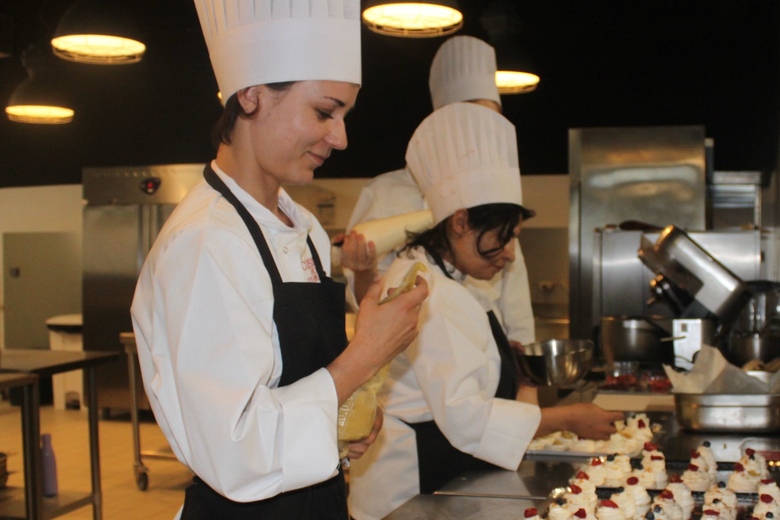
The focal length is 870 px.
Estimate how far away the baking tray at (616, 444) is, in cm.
227.0
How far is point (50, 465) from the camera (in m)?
4.227
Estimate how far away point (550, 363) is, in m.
2.762
